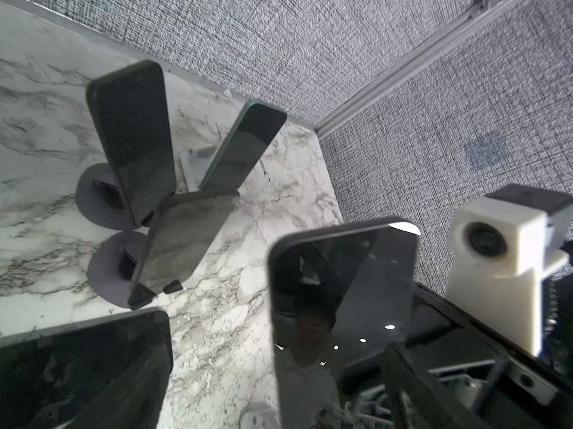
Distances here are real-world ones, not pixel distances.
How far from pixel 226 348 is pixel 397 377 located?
0.993 ft

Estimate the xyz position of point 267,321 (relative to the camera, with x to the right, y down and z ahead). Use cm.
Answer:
(-3.3, 16.9, 39.7)

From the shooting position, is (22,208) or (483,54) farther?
(483,54)

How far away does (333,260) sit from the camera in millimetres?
98

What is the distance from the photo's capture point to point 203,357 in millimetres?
305

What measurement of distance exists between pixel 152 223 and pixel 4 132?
0.227 metres

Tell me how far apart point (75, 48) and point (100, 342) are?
1.148ft

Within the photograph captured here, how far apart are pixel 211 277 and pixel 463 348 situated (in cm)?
29.8

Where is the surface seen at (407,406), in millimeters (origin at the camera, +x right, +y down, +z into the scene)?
(39, 59, 80)

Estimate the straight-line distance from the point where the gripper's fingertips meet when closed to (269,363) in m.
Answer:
0.329

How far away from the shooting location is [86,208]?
262 millimetres

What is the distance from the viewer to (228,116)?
0.493 metres

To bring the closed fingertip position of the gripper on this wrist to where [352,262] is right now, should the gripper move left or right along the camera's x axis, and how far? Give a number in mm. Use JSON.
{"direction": "right", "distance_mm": 33}

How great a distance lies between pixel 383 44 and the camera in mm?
594

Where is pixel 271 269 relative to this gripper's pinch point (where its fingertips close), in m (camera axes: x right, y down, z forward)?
(0.000, -0.033, 0.001)

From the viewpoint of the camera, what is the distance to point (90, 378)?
0.710ft

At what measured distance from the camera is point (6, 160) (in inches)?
8.92

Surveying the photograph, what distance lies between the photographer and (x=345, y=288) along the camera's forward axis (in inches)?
4.12

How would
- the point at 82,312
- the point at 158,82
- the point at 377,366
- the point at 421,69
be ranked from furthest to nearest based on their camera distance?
the point at 421,69
the point at 82,312
the point at 158,82
the point at 377,366

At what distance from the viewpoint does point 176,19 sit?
39.5 cm

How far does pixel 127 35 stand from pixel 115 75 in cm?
31.5

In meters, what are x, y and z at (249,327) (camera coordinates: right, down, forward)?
(-0.058, 0.166, 0.370)

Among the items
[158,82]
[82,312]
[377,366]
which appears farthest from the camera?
[82,312]

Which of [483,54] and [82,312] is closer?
[82,312]

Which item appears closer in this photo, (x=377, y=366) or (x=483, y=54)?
(x=377, y=366)

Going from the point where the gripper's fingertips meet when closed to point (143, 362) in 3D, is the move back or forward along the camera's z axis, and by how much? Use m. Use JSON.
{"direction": "back", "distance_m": 0.021}

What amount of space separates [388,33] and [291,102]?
10.19 inches
